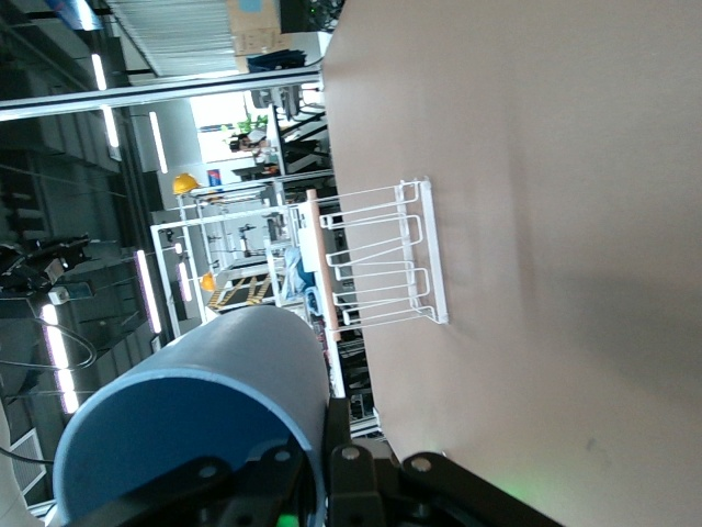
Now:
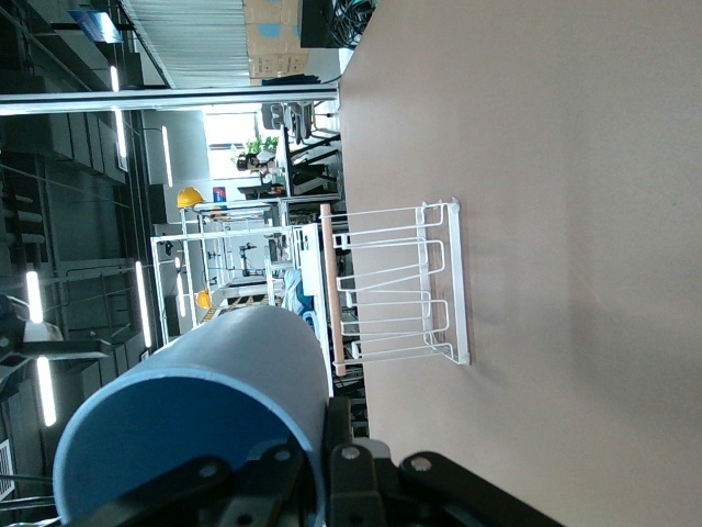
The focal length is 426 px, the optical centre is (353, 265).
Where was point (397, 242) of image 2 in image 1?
[382, 218]
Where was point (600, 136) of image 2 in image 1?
[530, 123]
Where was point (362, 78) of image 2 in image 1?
[341, 63]
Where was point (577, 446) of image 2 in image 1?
[531, 383]
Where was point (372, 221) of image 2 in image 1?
[359, 200]
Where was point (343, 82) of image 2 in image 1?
[325, 66]
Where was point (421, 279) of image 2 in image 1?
[404, 250]
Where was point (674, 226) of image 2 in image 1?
[582, 198]
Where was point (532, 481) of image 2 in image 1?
[502, 417]
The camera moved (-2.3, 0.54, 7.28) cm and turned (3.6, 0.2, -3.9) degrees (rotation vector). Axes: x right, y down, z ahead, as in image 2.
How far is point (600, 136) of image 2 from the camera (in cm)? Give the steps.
In image 1: (530, 123)
Lens distortion: small
Without the rotation = (530, 123) rotated by (-3.6, -0.2, 3.9) degrees = (533, 164)
Parallax in x = 533 − 600 = -67 px
Pixels from centre = 533 − 353 = 180 px
Depth = (focal length × move right − pixels from centre × move ahead) / parallax = (426 × (-2.3) − 180 × 7.28) / (-67) = (-979.8 − 1310.4) / (-67) = -2290.2 / (-67) = 34.2 cm
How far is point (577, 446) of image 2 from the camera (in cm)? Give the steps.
In image 1: (531, 383)
Lens distortion: small
Without the rotation = (531, 383) rotated by (-3.6, -0.2, 3.9) degrees = (523, 424)
Parallax in x = 523 − 577 = -54 px
Pixels from centre = 523 − 353 = 170 px
Depth = (focal length × move right − pixels from centre × move ahead) / parallax = (426 × (-2.3) − 170 × 7.28) / (-54) = (-979.8 − 1237.6) / (-54) = -2217.4 / (-54) = 41.1 cm
